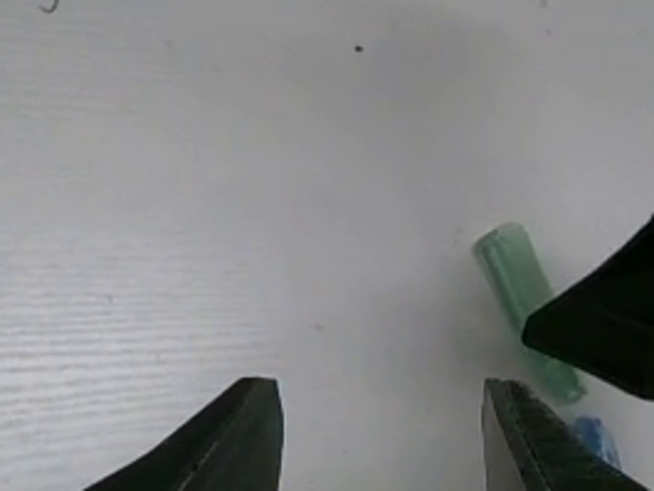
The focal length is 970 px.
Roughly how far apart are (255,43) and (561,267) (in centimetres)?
17.7

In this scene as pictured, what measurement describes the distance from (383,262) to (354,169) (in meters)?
0.042

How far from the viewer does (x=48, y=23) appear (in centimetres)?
35.2

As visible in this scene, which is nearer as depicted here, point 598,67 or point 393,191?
point 393,191

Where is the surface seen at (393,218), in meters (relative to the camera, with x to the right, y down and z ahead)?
(0.028, -0.011, 0.405)

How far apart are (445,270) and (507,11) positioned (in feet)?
0.582

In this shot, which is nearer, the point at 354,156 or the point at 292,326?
the point at 292,326

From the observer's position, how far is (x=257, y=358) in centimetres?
34.2

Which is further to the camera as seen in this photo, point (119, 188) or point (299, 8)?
point (299, 8)

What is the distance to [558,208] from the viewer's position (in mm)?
472

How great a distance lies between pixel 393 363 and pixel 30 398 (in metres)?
0.139

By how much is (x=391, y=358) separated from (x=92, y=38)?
0.162 meters

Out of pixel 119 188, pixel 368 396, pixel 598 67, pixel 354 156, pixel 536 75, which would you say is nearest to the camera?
pixel 119 188

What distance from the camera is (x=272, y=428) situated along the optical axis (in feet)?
0.461

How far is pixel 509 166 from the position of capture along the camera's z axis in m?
0.463

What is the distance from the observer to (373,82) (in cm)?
43.4

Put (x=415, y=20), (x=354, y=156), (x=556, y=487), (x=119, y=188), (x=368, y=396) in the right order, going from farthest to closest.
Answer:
1. (x=415, y=20)
2. (x=354, y=156)
3. (x=368, y=396)
4. (x=119, y=188)
5. (x=556, y=487)

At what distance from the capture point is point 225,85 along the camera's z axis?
0.385 metres

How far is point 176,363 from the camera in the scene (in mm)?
324

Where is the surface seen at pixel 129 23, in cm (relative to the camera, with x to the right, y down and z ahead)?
(-7.3, -8.2, 37.1)

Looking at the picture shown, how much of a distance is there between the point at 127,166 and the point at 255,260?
0.056 metres

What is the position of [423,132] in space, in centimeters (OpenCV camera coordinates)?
(4.4, -5.1, 43.8)

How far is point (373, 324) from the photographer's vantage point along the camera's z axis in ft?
1.239
